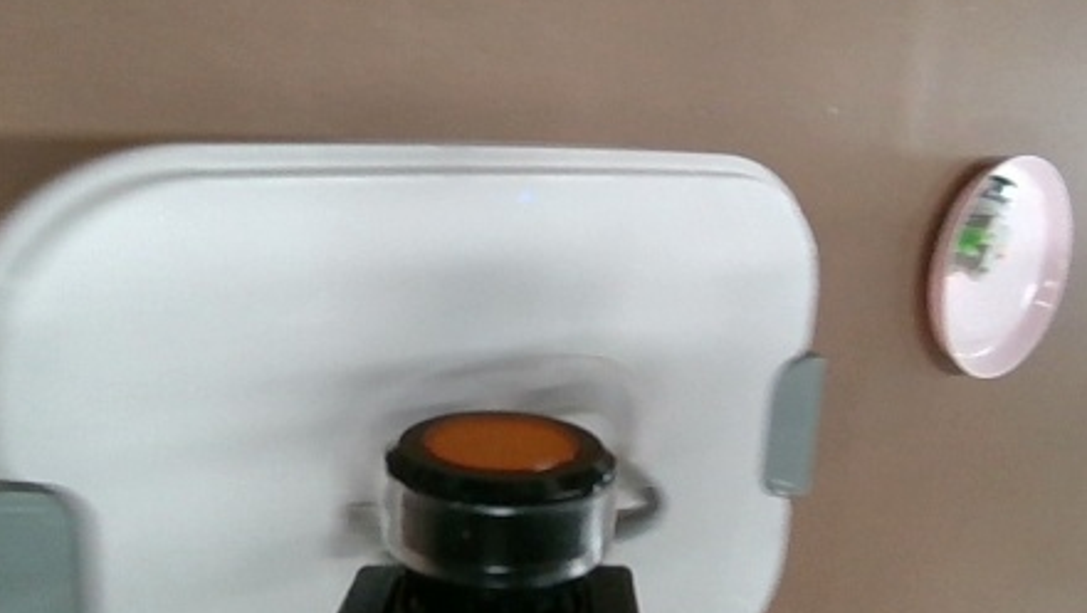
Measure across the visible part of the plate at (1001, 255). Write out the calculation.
Real size: about 18.0 cm
Opposite edges: (973, 373), (1027, 157)
Size in pixels = sqrt((1027 - 973)^2 + (373 - 157)^2) = 223 px
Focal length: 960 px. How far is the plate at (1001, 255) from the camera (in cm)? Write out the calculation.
Depth = focal length * real size / size in pixels = 960 * 18.0 / 223 = 77.5 cm
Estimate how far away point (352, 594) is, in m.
0.149
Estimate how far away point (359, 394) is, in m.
0.302
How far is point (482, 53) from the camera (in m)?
0.474
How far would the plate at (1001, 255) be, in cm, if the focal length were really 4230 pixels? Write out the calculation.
Depth = focal length * real size / size in pixels = 4230 * 18.0 / 223 = 341.4 cm
